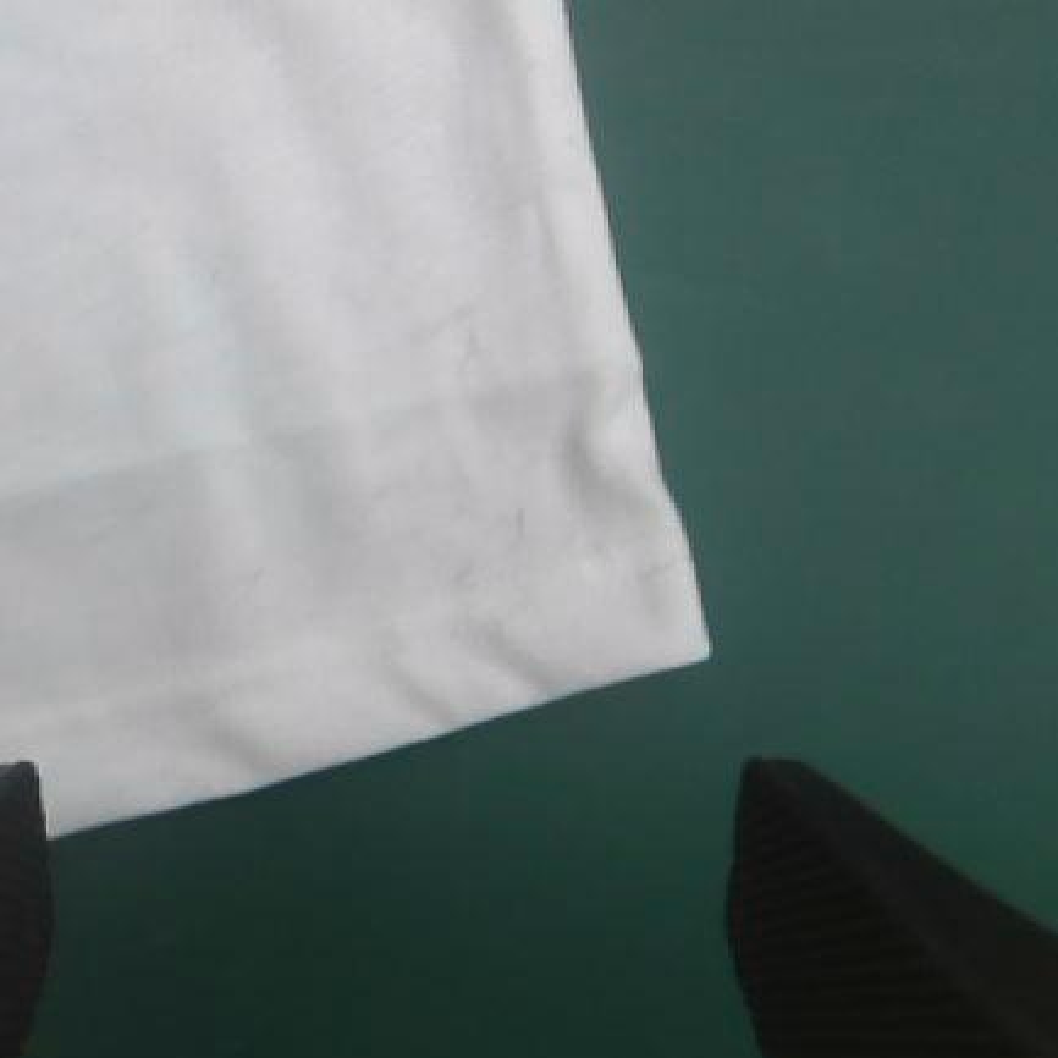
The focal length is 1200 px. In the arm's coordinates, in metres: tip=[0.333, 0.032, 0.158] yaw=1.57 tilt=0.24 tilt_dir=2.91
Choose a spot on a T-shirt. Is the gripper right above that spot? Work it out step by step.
T-shirt: pixel (118, 392)
Spot straight below the gripper: (348, 656)
Error right in the image: about -0.038 m
Error up in the image: about 0.044 m
Image right, in the arm's axes = (cos(yaw), sin(yaw)) = (cos(1.57), sin(1.57)) = (0.001, 1.000)
Image up, in the arm's axes = (-sin(yaw), cos(yaw)) = (-1.000, 0.001)
Move = error right * image right + error up * image up = -0.038 * (0.001, 1.000) + 0.044 * (-1.000, 0.001) = (-0.044, -0.038) m
Target = tip + move = (0.333, 0.032) + (-0.044, -0.038) = (0.289, -0.006) m
Distance to move = sqrt((-0.044)^2 + (-0.038)^2) = 0.058 m
Lined up (within 0.02 m)? 0.058 >= 0.02, so no
